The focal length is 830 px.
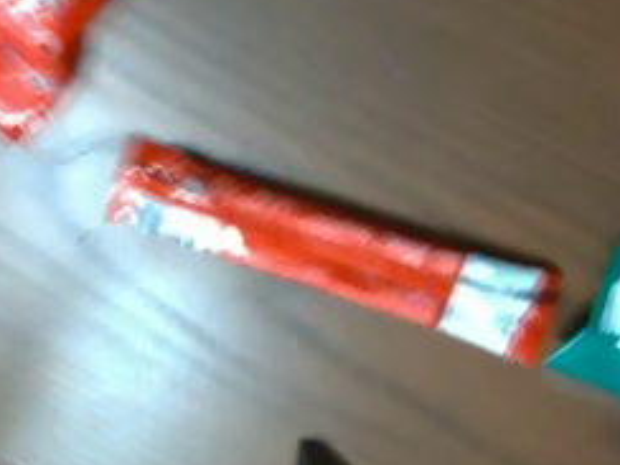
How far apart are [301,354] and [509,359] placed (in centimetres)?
7.4

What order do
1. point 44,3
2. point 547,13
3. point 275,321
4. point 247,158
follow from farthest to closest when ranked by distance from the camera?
point 275,321, point 247,158, point 547,13, point 44,3

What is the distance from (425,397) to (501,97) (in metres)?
0.12

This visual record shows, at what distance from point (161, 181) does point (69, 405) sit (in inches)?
4.45

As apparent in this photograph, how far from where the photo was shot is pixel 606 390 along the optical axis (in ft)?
1.02

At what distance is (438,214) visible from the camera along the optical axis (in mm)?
297

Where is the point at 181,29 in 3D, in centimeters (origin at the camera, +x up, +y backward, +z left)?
(6.9, -27.6, 4.4)

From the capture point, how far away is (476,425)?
330mm

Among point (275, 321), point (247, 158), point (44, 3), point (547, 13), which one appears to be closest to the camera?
point (44, 3)

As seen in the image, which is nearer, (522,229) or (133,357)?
(522,229)

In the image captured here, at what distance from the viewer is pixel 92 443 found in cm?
34.8

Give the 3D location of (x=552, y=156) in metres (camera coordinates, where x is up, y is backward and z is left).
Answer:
(0.025, -0.288, -0.075)

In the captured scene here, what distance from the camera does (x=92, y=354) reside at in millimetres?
330

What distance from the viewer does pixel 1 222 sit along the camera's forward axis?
30.9cm

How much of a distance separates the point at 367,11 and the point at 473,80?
0.04 m

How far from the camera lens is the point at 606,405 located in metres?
0.32

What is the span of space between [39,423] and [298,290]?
132 millimetres

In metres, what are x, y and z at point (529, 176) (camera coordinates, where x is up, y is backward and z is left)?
(0.019, -0.290, -0.069)

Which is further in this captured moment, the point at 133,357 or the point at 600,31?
the point at 133,357

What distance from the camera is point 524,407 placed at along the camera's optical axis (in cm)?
32.5

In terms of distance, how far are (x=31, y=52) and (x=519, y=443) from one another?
0.748 ft

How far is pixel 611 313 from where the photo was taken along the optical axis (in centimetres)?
29.7
